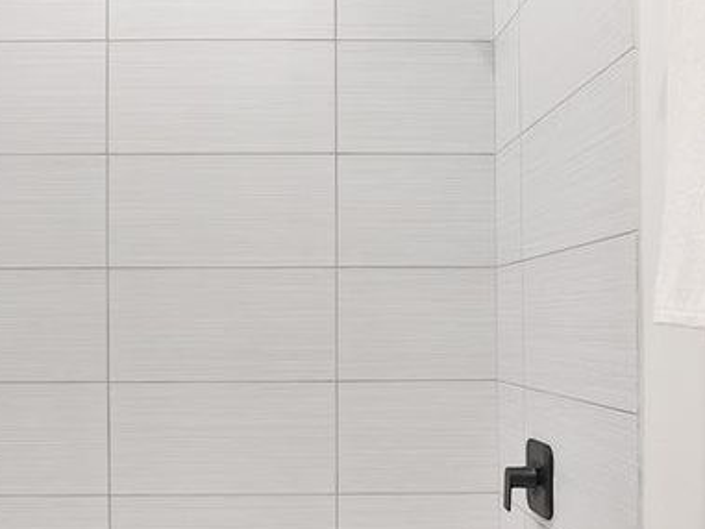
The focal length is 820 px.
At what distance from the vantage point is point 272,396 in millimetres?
1998

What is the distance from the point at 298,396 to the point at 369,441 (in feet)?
0.68

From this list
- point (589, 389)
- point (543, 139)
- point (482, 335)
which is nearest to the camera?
point (589, 389)

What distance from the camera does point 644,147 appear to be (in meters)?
1.31

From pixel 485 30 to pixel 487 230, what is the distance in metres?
0.49

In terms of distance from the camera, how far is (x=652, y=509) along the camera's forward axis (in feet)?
4.09

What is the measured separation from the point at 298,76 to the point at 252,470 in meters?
0.98

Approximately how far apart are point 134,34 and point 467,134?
2.79ft

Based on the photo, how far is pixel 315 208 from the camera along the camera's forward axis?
2040 millimetres

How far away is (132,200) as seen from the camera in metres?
2.00

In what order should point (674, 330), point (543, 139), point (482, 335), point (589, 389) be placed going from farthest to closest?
1. point (482, 335)
2. point (543, 139)
3. point (589, 389)
4. point (674, 330)

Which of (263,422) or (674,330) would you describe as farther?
(263,422)

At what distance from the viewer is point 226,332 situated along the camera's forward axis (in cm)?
200

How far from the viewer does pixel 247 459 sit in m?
1.98

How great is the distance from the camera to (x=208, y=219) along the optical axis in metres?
2.01

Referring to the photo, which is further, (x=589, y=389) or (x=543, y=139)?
(x=543, y=139)

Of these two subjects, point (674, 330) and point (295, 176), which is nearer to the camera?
point (674, 330)

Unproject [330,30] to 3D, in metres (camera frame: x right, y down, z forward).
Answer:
(-0.06, -0.57, 2.09)

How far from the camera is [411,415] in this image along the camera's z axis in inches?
79.7

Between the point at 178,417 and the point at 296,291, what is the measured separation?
425mm

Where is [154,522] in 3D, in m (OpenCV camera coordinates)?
(-0.49, 0.64, 1.94)

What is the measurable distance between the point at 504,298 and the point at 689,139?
1.11 m

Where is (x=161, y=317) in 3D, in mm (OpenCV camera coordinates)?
(-471, 132, 1984)
